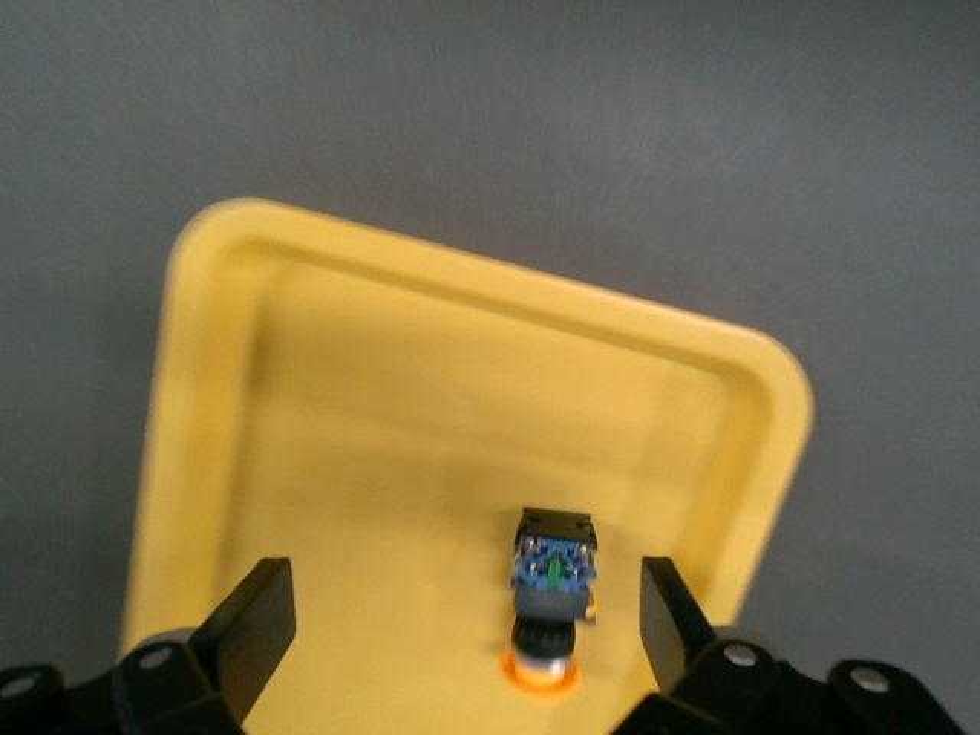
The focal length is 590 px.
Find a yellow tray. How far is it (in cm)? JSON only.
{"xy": [372, 394], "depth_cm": 27.3}
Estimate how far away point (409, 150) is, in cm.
25.2
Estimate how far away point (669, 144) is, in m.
0.244
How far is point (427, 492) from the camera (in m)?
0.281
